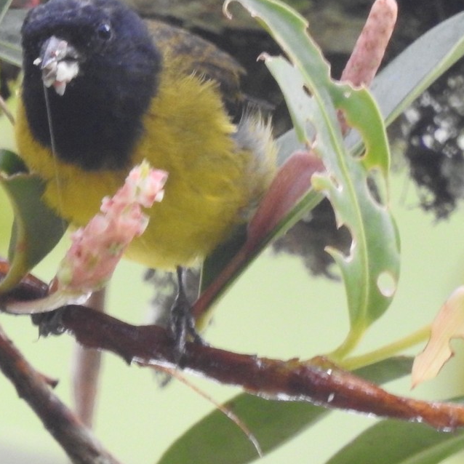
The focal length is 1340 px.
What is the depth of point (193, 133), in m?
0.307
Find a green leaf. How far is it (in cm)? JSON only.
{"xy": [339, 162], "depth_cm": 24.5}
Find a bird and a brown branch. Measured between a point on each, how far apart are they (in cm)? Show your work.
Bird: pixel (137, 118), depth ≈ 30.5 cm
Brown branch: pixel (46, 405), depth ≈ 28.6 cm
Offset in the image plane ≈ 6.5 cm
Depth offset = 30.5 - 28.6 = 1.9 cm
Distance = √(offset in the image plane² + depth offset²) = √(6.5² + 1.9²) = 6.8 cm
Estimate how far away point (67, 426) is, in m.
0.288
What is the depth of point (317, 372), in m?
0.245
